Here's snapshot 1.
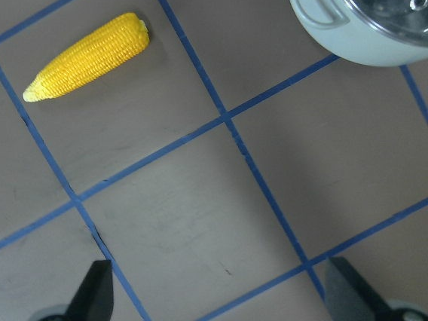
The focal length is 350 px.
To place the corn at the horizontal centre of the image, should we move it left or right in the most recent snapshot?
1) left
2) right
2) right
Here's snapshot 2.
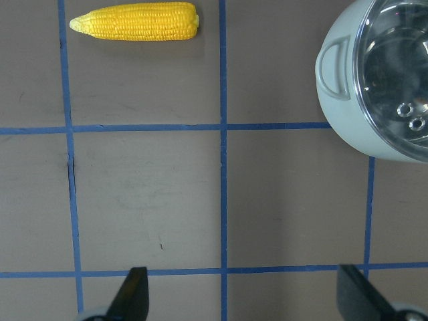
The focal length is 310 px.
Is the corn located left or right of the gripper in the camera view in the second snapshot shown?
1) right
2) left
2) left
